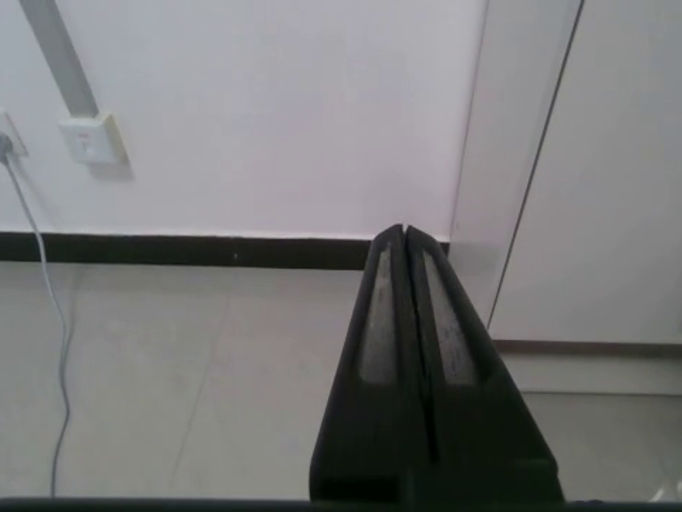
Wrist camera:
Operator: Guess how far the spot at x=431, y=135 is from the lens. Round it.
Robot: Estimated at 65 cm.
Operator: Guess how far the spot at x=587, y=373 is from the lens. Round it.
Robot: Estimated at 64 cm.
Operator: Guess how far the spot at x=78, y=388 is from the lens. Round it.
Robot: Estimated at 67 cm.
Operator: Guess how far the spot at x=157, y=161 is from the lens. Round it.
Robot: Estimated at 70 cm.
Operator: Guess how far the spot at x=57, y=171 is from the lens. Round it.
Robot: Estimated at 72 cm.
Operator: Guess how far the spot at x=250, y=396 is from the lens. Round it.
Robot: Estimated at 66 cm.
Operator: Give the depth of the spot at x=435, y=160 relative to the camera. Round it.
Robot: That's 68 cm.
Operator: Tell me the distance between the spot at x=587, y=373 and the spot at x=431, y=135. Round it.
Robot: Estimated: 40 cm.
